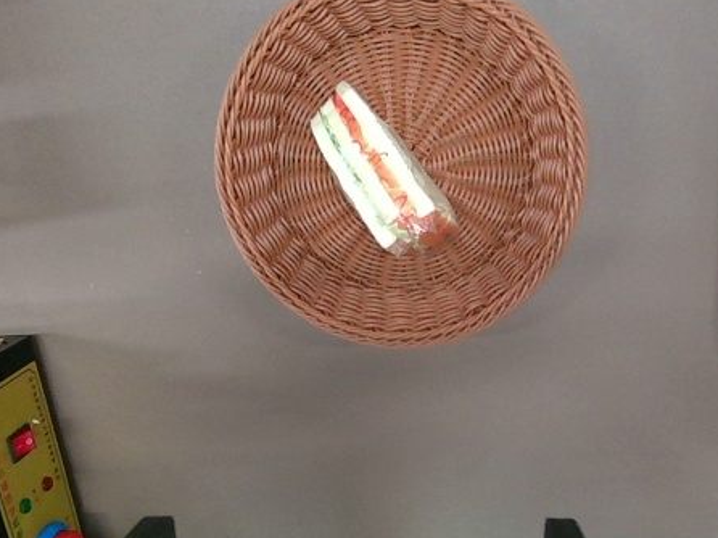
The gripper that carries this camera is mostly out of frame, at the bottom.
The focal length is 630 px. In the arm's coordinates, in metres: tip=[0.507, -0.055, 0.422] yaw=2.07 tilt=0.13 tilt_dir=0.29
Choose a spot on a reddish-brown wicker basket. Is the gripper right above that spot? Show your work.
Reddish-brown wicker basket: pixel (451, 65)
Where the gripper would land: (407, 251)
Error right in the image ≈ 0.037 m
Error up in the image ≈ 0.152 m
Image right, in the arm's axes = (cos(yaw), sin(yaw)) = (cos(2.07), sin(2.07)) = (-0.479, 0.878)
Image up, in the arm's axes = (-sin(yaw), cos(yaw)) = (-0.878, -0.479)
Move = error right × image right + error up × image up = 0.037 × (-0.479, 0.878) + 0.152 × (-0.878, -0.479) = (-0.151, -0.040) m
Target = tip + move = (0.507, -0.055) + (-0.151, -0.040) = (0.356, -0.095) m
Distance to move = √((-0.151)² + (-0.040)²) = 0.156 m
Lined up (within 0.02 m)? 0.156 ≥ 0.02, so no
